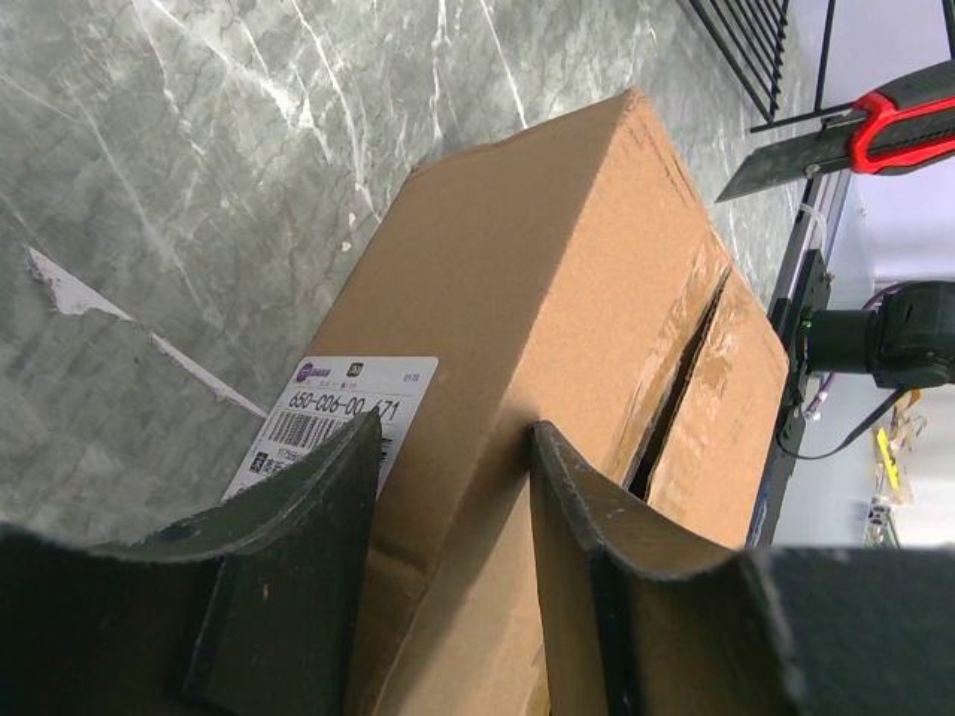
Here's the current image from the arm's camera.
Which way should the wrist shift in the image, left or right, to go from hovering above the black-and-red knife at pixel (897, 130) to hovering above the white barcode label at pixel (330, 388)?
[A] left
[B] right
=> [A] left
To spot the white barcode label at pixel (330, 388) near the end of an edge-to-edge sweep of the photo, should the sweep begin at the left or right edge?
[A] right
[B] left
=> [A] right
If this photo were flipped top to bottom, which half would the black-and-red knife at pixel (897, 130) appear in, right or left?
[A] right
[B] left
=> [A] right
